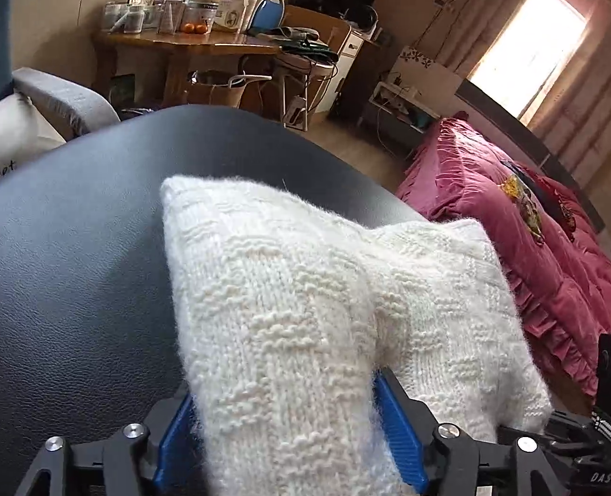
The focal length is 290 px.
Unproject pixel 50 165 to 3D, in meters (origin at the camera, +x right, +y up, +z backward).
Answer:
(-0.266, 0.104, -0.217)

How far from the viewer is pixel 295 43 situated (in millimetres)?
1180

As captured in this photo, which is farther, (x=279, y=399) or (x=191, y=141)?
(x=191, y=141)

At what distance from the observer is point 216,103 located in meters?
0.89

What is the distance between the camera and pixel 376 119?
7.250ft

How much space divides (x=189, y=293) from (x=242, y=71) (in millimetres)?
1231

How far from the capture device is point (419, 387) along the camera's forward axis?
0.13 m

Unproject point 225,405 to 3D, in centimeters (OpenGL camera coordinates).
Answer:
(-2.5, -4.8, -7.9)

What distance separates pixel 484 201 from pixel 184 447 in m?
0.77

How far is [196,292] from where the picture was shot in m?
0.10

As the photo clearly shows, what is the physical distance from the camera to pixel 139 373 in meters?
0.14

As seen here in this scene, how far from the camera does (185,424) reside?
77mm

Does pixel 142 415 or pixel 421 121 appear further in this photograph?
pixel 421 121

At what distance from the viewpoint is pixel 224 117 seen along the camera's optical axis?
0.40 m

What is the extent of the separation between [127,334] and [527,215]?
0.95m

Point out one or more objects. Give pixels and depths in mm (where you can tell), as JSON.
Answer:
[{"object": "pink bed", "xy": [540, 255]}, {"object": "white knitted sweater", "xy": [303, 340], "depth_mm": 95}, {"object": "black bench", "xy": [41, 283], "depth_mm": 145}]

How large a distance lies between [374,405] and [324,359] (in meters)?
0.03

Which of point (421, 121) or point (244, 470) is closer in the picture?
point (244, 470)
